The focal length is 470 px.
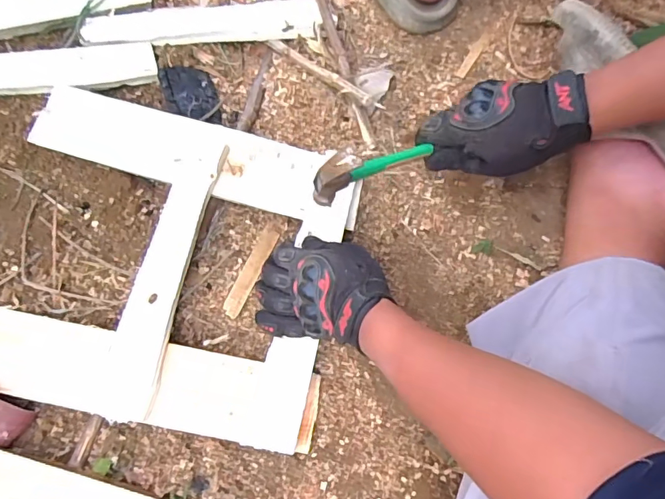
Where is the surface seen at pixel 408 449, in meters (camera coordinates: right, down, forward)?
(0.081, 0.215, 0.504)

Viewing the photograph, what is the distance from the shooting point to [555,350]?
1.321 ft

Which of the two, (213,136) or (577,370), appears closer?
(577,370)

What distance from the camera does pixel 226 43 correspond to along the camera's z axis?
2.150 ft

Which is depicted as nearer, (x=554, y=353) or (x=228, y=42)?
(x=554, y=353)

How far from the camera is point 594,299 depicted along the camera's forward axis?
0.411m

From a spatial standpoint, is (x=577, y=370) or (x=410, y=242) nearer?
(x=577, y=370)

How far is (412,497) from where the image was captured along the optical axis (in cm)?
49.1

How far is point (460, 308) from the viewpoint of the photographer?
0.535 m

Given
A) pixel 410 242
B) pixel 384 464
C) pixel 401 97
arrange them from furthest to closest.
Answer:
pixel 401 97
pixel 410 242
pixel 384 464

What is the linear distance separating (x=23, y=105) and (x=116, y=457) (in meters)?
0.449

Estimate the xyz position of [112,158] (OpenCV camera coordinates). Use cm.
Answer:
(-26.9, -11.1, 57.3)

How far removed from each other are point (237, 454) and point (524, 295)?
1.190 feet

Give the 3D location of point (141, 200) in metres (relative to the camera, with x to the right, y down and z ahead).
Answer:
(-0.245, -0.063, 0.602)

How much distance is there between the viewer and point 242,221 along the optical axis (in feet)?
1.990

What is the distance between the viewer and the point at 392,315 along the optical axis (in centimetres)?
40.9

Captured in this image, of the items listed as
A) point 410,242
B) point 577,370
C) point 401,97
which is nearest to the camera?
point 577,370

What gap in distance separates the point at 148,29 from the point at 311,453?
1.895 ft

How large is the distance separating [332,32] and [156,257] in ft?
1.247

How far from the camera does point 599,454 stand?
271mm

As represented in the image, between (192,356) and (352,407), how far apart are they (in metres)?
0.189

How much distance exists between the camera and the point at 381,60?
639 mm

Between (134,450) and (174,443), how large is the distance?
0.046m
